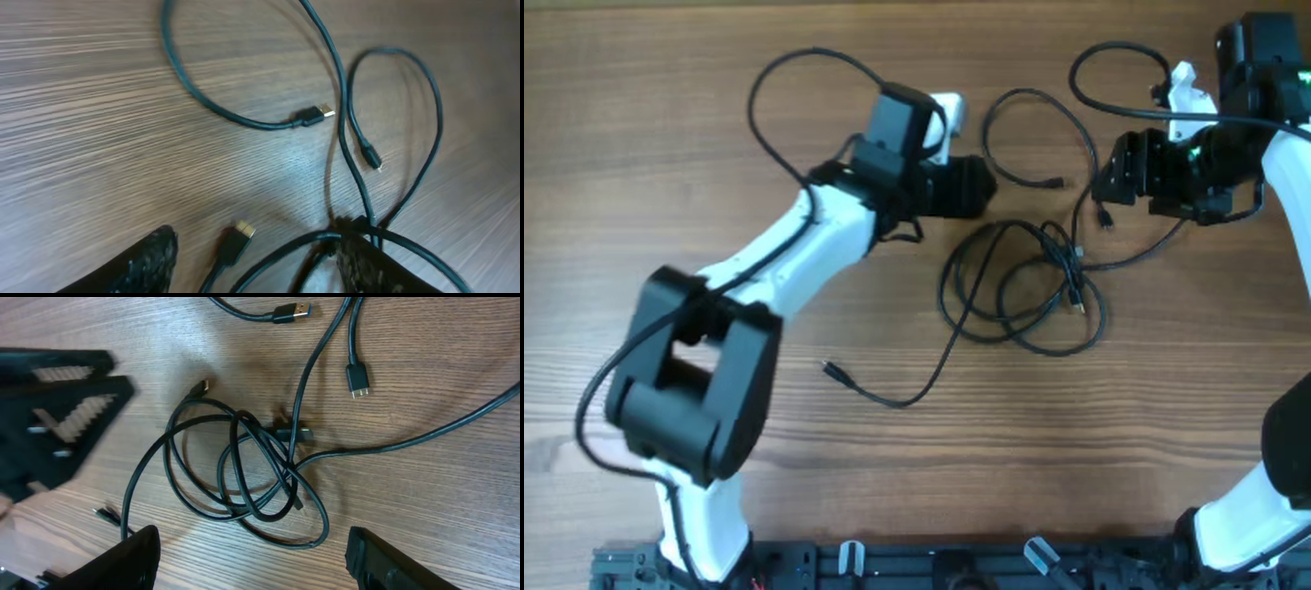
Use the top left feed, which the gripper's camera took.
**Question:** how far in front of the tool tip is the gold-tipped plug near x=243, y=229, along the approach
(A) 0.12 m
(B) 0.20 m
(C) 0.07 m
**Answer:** C

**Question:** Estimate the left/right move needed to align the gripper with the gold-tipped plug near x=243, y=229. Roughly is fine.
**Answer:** 0.01 m left

